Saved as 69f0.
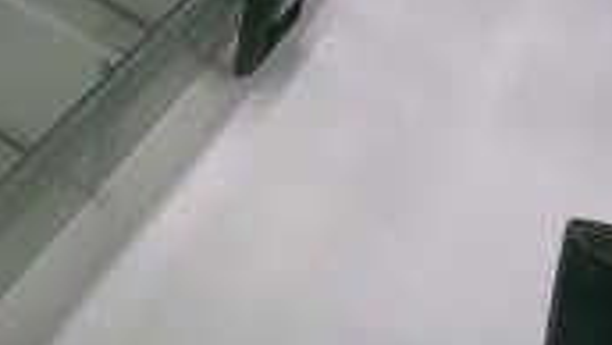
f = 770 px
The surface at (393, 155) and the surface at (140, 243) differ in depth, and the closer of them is the surface at (140, 243).
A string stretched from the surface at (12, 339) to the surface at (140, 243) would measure 3.3 cm.
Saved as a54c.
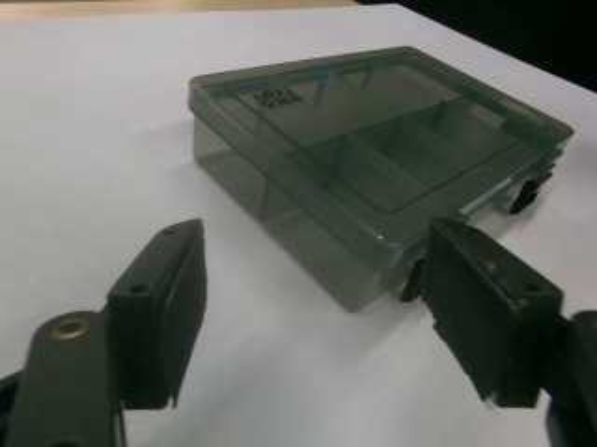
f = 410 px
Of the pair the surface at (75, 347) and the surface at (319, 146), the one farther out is the surface at (319, 146).
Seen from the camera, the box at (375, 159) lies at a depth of 18.7 cm.
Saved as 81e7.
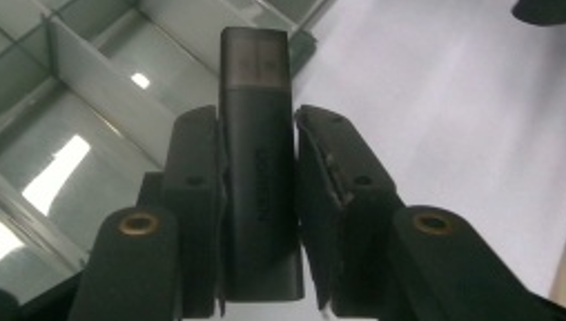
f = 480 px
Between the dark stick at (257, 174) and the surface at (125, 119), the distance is 9.2 cm.
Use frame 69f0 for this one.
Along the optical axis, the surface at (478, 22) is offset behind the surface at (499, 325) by 5.6 cm.
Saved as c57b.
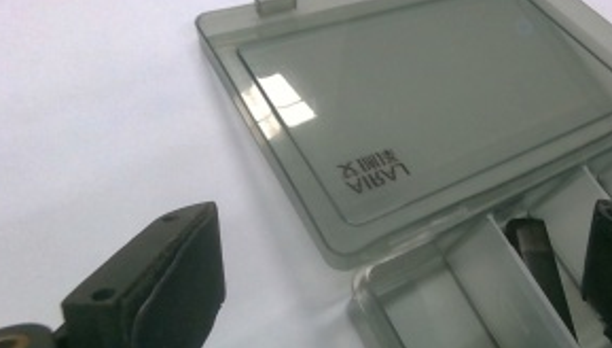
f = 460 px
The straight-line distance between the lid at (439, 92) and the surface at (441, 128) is 2.2 cm.
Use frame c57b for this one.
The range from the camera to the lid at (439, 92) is 22.3 cm.
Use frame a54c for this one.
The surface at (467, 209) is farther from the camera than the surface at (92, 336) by 11.6 cm.
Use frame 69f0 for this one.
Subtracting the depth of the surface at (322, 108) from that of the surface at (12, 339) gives -5.8 cm.
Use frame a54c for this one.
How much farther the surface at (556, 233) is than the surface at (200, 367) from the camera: 11.5 cm.
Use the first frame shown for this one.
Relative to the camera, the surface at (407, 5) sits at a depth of 22.4 cm.
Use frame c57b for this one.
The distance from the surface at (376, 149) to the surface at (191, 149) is 7.7 cm.
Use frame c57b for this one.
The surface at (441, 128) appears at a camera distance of 21.2 cm.
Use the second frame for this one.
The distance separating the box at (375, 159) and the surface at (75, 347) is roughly 15.3 cm.
